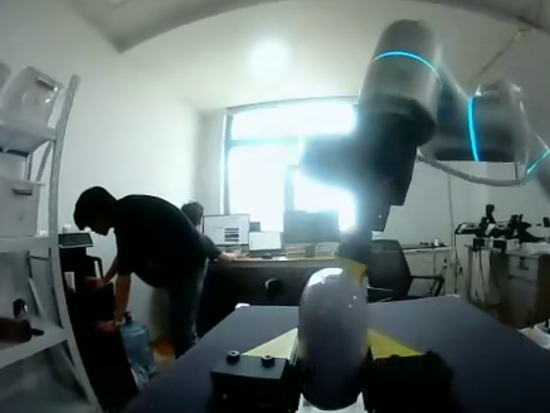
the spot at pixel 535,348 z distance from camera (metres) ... 0.229
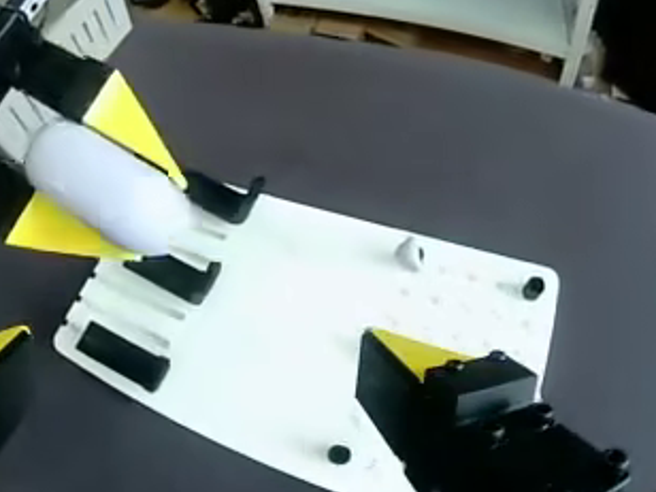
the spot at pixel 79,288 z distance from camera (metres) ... 0.284
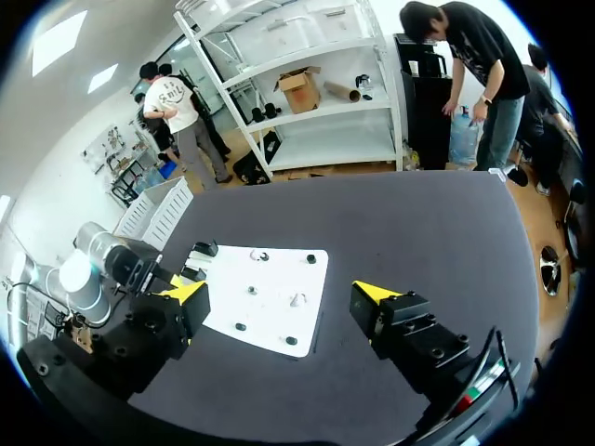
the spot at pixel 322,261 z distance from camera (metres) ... 0.283
